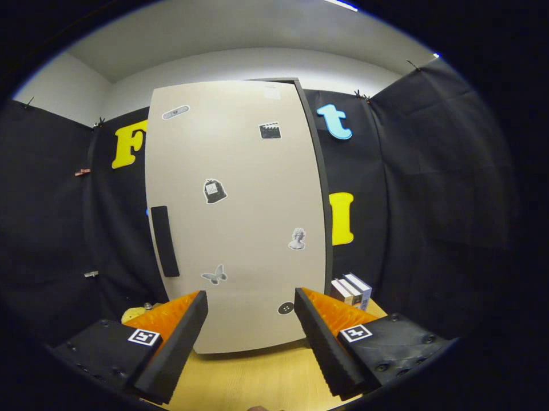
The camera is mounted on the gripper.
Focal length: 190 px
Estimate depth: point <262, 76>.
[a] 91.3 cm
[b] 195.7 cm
[a] 91.3 cm

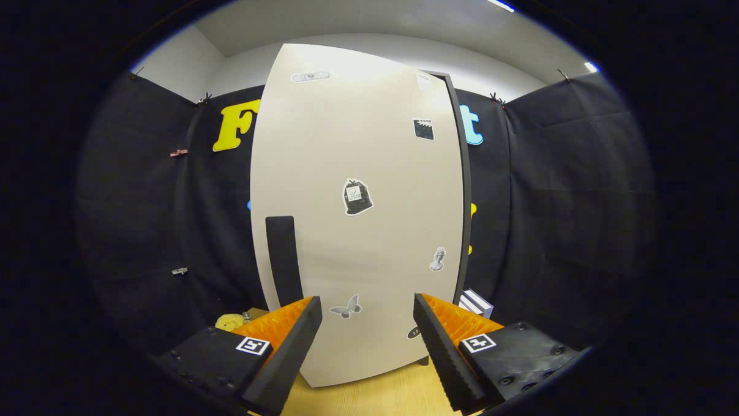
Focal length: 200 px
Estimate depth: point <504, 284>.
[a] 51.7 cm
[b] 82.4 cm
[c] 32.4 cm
[b] 82.4 cm

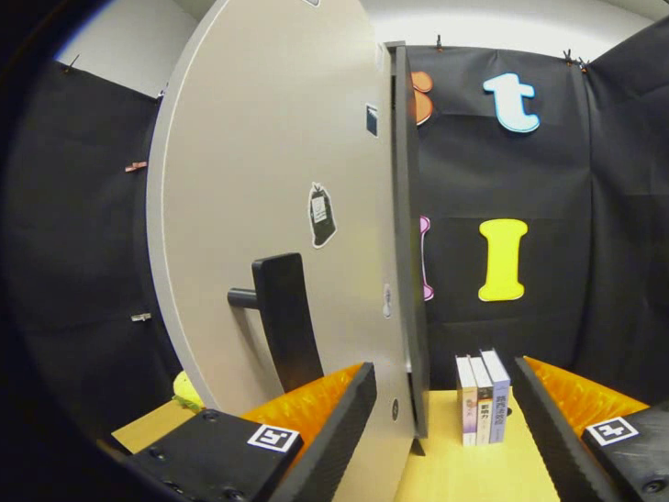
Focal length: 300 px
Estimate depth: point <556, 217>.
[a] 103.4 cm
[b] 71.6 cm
[b] 71.6 cm

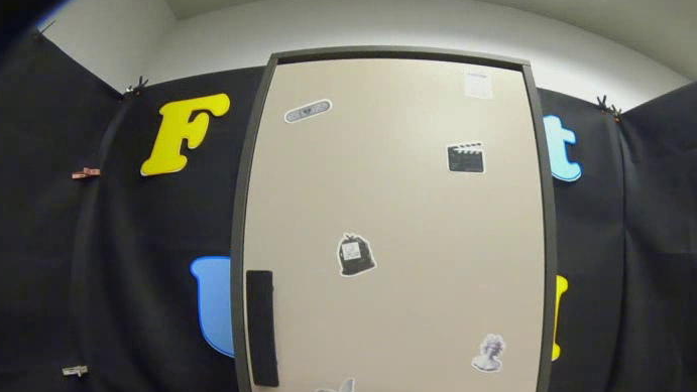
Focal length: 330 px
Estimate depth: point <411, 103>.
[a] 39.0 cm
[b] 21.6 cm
[a] 39.0 cm

